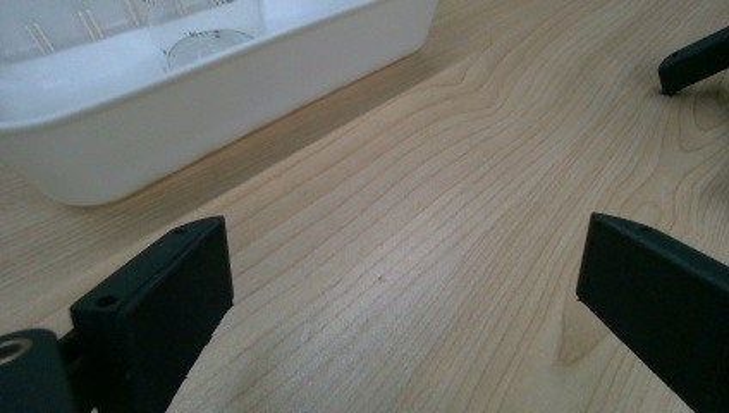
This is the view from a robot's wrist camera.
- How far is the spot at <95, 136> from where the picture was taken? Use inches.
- 4.7 in
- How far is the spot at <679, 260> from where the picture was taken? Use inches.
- 2.7 in
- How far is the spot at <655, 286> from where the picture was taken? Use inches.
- 2.8 in
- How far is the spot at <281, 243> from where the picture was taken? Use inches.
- 5.8 in
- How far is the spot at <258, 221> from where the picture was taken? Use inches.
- 6.0 in
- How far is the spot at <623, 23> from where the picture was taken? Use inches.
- 11.5 in
